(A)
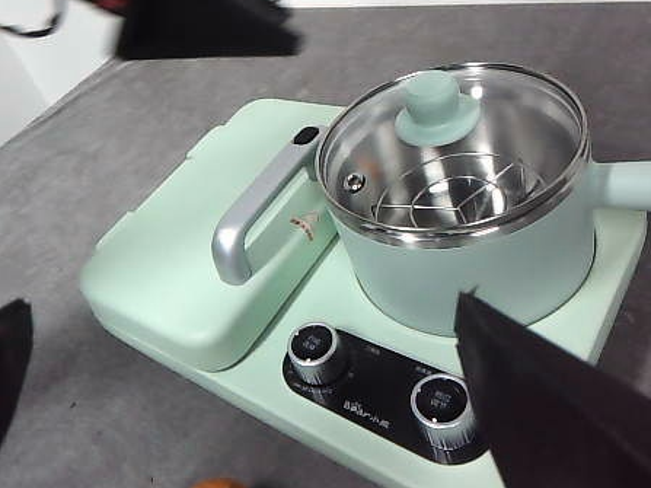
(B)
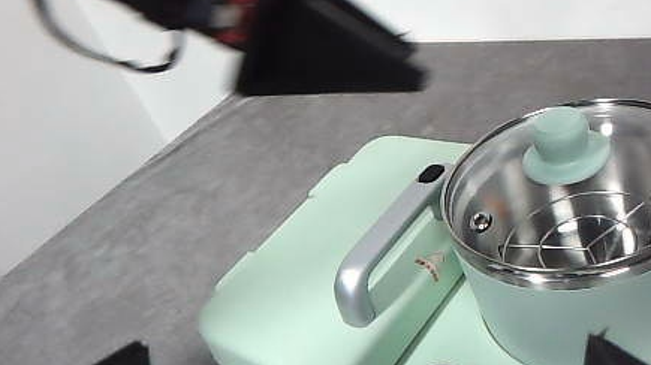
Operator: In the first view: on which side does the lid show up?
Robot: right
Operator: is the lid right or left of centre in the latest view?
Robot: right
